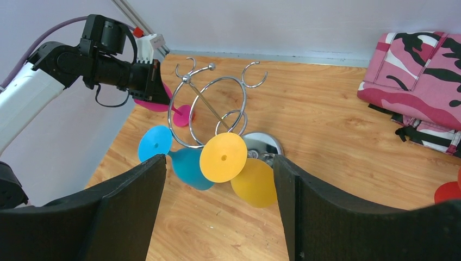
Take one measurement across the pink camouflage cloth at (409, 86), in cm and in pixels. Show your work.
Actual span ≈ 20.5 cm
Edges: (409, 32), (409, 136)
Span in pixels = 136 − 32 = 104 px
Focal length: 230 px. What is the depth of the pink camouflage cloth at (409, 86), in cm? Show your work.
Distance = focal length × actual span ÷ span in pixels = 230 × 20.5 ÷ 104 = 45.3 cm
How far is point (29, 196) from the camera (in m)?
0.726
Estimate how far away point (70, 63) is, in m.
0.403
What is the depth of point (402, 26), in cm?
47.4
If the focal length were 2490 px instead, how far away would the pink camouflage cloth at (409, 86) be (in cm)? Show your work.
Distance = focal length × actual span ÷ span in pixels = 2490 × 20.5 ÷ 104 = 490.8 cm
